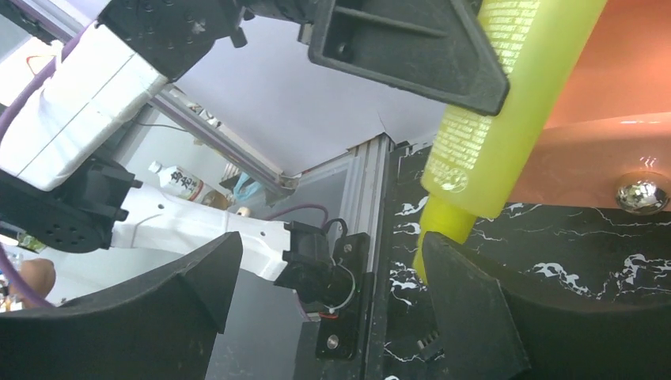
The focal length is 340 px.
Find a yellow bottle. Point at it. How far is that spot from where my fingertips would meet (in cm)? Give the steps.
Where the fingertips would meet: at (331, 237), depth ~ 14.9 cm
Yellow bottle: at (536, 29), depth ~ 11.5 cm
Forward = object depth - fingertip depth = 11.5 - 14.9 = -3.4 cm
Right of the fingertips ~ 7.0 cm
Down from the fingertips ~ -7.4 cm
Distance = sqrt(forward**2 + right**2 + down**2) = sqrt((-3.4)**2 + 7.0**2 + (-7.4)**2) = 10.7 cm
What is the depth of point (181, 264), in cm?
10.2
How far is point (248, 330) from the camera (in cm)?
64.1
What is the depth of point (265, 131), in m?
0.735
